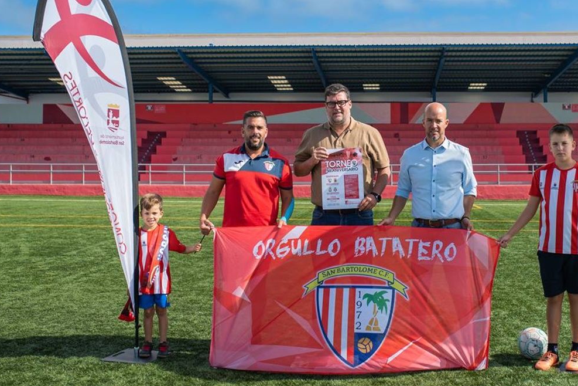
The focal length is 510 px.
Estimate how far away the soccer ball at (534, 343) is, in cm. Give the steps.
Edge pixels: (532, 327), (532, 359)
True size ≈ 22.9 cm
Size in pixels = 359 - 327 = 32 px
Distance = focal length * true size / size in pixels = 510 * 22.9 / 32 = 365.0 cm
